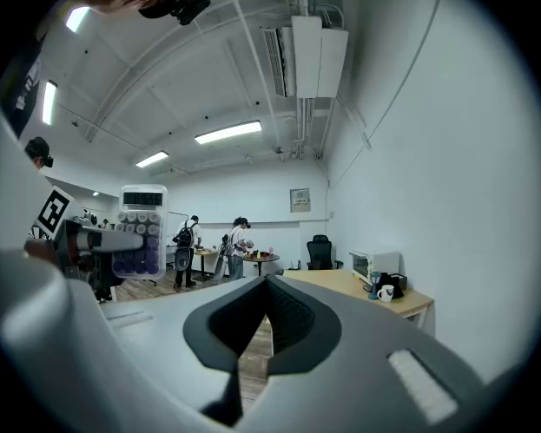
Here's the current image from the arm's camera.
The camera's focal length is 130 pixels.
Need to know if the point at (227, 224) is further from the camera than the point at (329, 212).
=> yes
The point at (352, 235) closer than the point at (223, 198)?
=> yes
Compute the depth of the point at (279, 194) in camera coordinates. Round it.
=> 3.1 metres
Range to the point at (260, 104)? Round it.
=> 1.9 metres
depth of the point at (226, 134)
Round it.
=> 1.9 metres
what is distance between the point at (260, 104) and the point at (227, 224)
Round it.
=> 2.8 metres
